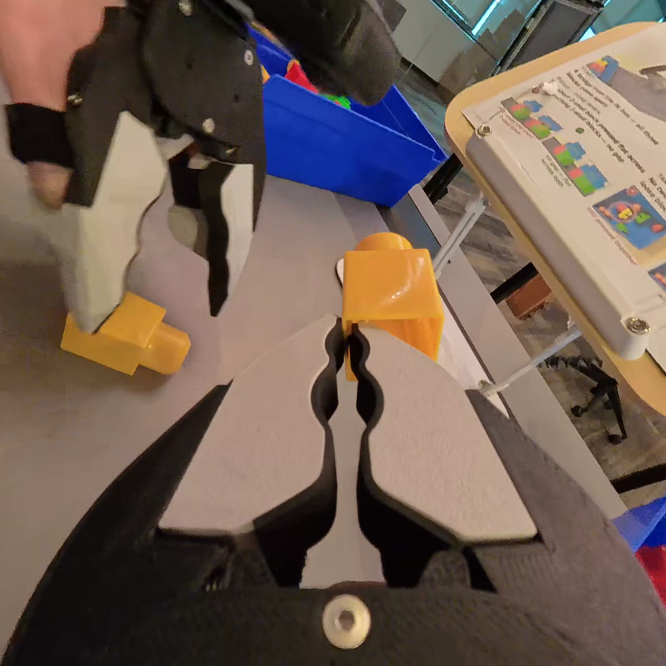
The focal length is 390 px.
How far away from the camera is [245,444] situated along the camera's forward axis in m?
0.080

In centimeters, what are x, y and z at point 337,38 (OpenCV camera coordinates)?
(0.2, -9.9, 13.7)

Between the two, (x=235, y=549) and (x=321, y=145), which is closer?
(x=235, y=549)

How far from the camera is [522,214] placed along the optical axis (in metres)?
0.295

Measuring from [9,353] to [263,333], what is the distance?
0.151 m

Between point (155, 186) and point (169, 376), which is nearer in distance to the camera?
point (155, 186)

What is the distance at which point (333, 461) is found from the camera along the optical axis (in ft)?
0.255

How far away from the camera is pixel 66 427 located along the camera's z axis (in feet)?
0.652

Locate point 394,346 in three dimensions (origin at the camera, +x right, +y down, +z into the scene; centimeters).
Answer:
(1.8, 0.4, 11.1)

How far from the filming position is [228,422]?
0.086 metres

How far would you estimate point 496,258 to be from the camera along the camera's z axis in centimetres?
323.9

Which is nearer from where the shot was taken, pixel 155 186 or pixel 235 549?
pixel 235 549

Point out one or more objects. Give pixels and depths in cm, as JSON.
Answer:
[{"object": "orange one-stud block", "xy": [389, 288], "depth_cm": 12.8}, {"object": "blue bin", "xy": [333, 150], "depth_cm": 44.4}, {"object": "instruction board", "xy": [638, 181], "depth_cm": 29.4}]

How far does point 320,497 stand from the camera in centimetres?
7.0

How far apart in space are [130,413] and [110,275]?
0.274ft

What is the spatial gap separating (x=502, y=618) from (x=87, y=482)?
200 mm

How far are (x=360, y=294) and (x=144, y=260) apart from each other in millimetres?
215

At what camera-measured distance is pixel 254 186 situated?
23.7 centimetres
